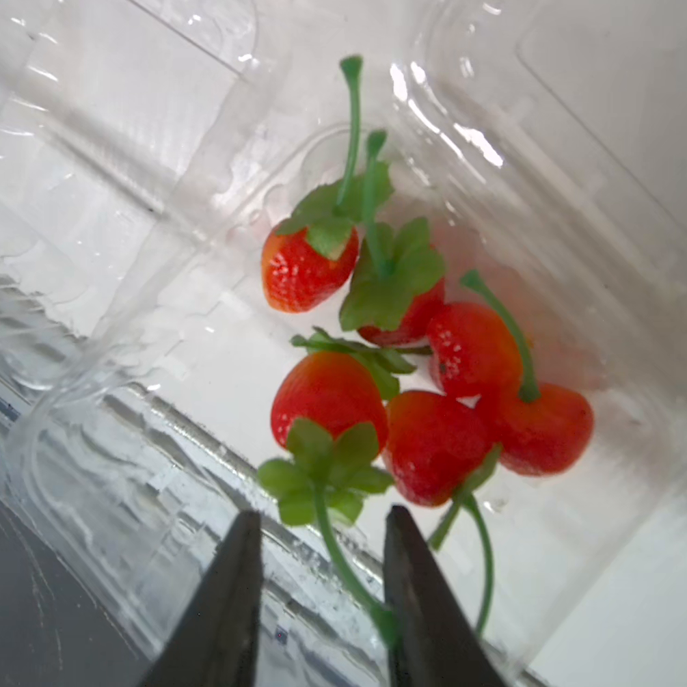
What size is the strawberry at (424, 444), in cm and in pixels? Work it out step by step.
Physical size ≈ 2.2 cm
Edge pixels: (394, 478), (462, 404)
Size in pixels = √((462 − 394)² + (478 − 404)²) = 100 px
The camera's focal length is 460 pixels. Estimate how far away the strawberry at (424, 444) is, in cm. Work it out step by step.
Distance from the camera = focal length × physical size ÷ size in pixels = 460 × 2.2 ÷ 100 = 10.1 cm
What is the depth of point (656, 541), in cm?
12.1
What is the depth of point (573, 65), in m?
0.097
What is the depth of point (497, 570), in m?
0.142
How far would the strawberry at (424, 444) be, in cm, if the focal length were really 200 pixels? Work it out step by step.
Distance from the camera = focal length × physical size ÷ size in pixels = 200 × 2.2 ÷ 100 = 4.4 cm
